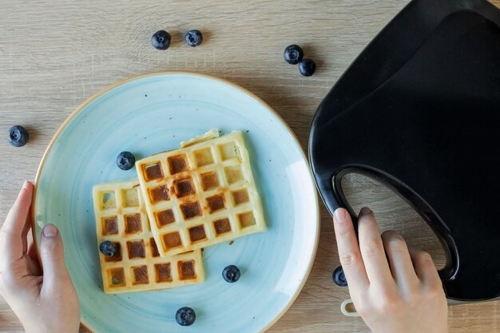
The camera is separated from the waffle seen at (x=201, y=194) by 0.77 metres.
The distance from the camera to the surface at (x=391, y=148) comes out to 0.73 metres.
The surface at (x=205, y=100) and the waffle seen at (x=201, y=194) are 0.09 metres apart.
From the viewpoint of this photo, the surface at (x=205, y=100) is 0.78 metres away.
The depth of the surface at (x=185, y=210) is 0.78 metres.
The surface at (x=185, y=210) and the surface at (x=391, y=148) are 0.20 metres apart.
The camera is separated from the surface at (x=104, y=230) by 0.78 metres.
